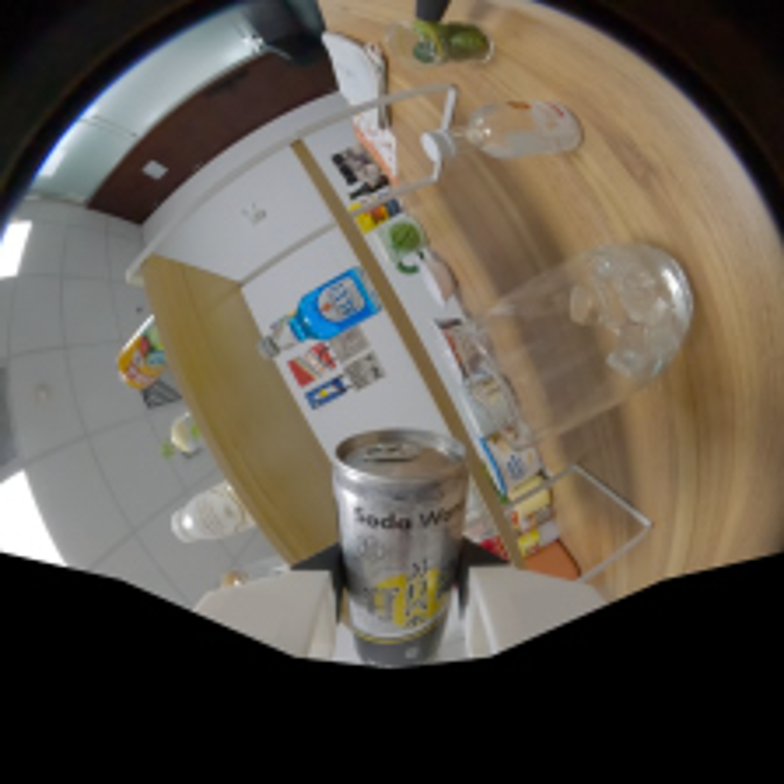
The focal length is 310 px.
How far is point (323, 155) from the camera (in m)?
1.80
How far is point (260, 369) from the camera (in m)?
0.34
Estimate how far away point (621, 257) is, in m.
0.10
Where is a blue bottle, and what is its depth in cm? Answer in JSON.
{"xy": [348, 299], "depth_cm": 20.0}
